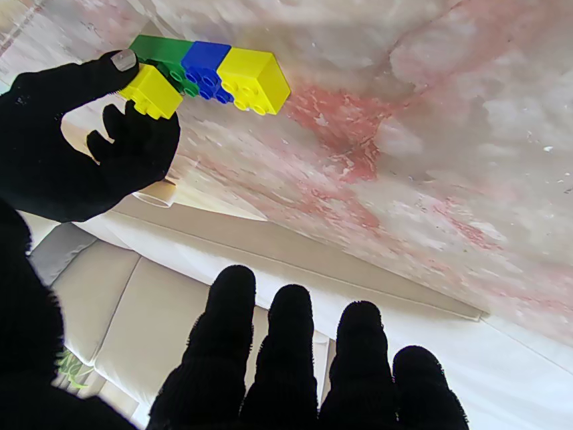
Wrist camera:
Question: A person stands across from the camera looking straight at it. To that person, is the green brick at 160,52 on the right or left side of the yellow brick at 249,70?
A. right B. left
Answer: A

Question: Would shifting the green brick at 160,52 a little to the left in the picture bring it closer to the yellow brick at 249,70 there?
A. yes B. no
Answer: B

